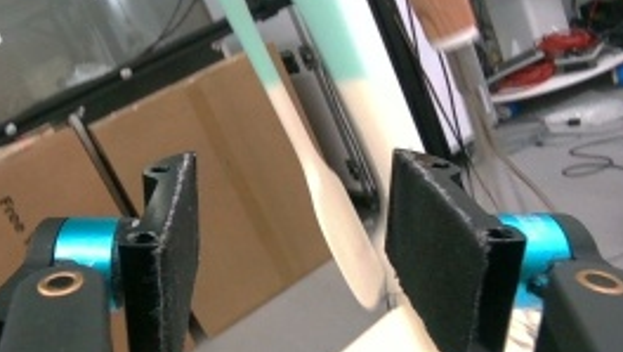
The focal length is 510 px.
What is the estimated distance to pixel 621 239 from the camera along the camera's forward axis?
158.0 centimetres

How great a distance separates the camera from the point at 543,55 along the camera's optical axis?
8.623 feet

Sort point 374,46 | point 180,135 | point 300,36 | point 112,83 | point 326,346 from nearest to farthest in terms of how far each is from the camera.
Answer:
point 374,46 → point 112,83 → point 326,346 → point 180,135 → point 300,36

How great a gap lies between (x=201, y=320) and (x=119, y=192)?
560mm

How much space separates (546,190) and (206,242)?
1246 mm

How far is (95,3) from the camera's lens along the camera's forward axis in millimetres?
2375

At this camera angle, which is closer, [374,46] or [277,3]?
[374,46]

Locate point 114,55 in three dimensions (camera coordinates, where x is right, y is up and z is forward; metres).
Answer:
(-0.981, 0.601, 2.442)

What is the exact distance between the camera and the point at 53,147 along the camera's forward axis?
5.182 feet

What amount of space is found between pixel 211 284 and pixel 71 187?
0.612m

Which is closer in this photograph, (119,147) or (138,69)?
(138,69)

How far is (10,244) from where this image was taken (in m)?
1.533

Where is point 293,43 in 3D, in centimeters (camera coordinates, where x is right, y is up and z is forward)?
(-7.7, 53.4, 207.6)

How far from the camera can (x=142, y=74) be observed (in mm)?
1019

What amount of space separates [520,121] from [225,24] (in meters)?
1.909

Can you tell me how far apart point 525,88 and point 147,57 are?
82.35 inches

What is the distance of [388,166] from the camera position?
0.194m

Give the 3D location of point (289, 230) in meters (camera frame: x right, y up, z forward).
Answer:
(-0.094, -0.212, 2.016)

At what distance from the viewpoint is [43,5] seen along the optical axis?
88.38 inches

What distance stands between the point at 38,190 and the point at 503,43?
7.808 feet

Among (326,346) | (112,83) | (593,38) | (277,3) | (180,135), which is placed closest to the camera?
(112,83)

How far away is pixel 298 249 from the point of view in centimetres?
204.2

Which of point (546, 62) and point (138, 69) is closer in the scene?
point (138, 69)
